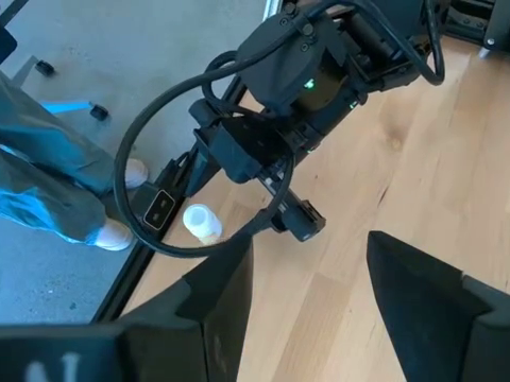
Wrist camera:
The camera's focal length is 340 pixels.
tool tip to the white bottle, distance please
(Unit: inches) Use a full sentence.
From the end effector fingertips to the white bottle it is 11.5 in.
